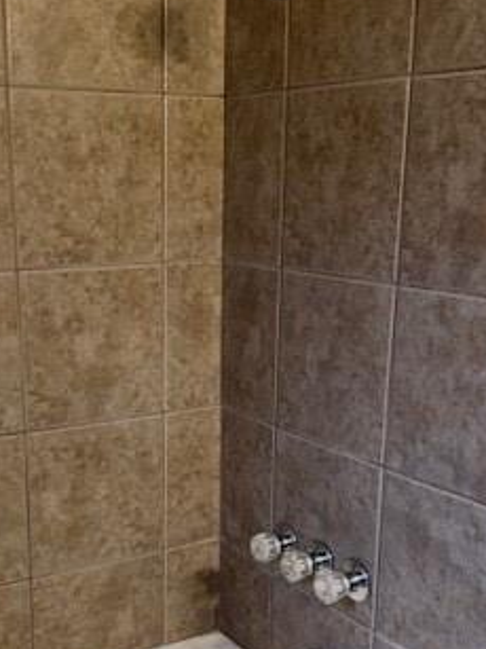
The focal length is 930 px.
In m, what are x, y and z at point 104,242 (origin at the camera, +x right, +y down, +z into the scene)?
(-0.25, -0.15, 1.68)

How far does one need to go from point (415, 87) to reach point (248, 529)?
34.8 inches

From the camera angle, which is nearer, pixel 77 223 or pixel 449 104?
pixel 449 104

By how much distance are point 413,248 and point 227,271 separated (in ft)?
1.66

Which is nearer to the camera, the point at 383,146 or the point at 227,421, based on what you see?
the point at 383,146

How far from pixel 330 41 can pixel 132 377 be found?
672 millimetres

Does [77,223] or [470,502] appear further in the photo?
[77,223]

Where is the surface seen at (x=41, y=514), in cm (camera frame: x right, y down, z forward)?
(-37, 35, 167)

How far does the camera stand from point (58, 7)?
1579 mm

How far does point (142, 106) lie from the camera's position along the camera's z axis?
5.56ft

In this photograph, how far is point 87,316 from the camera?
167 centimetres

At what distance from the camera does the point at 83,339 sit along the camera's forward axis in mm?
1674

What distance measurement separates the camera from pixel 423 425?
1387 mm

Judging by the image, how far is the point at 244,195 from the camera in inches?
69.0

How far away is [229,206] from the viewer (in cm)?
180

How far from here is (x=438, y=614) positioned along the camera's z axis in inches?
54.3

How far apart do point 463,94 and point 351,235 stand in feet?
0.94

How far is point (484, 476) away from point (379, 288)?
336mm

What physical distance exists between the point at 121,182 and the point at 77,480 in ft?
1.80

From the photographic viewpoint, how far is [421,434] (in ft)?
4.56

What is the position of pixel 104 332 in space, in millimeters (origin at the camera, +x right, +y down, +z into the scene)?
(-254, 16, 1698)
